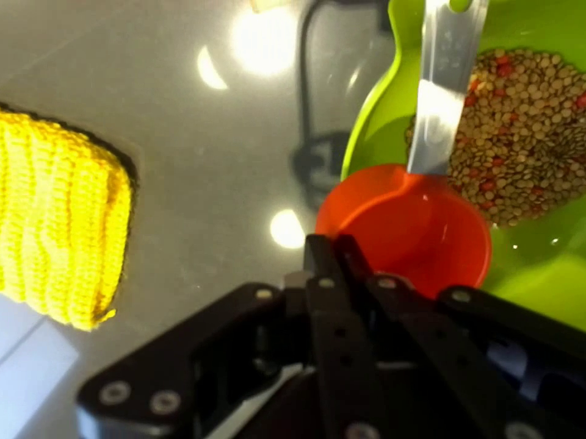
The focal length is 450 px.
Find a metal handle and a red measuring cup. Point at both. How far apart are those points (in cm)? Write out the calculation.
Metal handle: pixel (451, 50), depth ≈ 13.3 cm
Red measuring cup: pixel (419, 229), depth ≈ 17.9 cm
Difference across the image ≈ 5.5 cm
Depth difference = 17.9 - 13.3 = 4.6 cm
Distance = sqrt(difference across the image^2 + depth difference^2) = sqrt(5.5^2 + 4.6^2) = 7.2 cm
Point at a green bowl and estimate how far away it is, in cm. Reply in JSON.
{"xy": [565, 272], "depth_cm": 27.1}
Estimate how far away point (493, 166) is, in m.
0.284
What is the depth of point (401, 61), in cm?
20.5
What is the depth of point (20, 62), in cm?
34.1
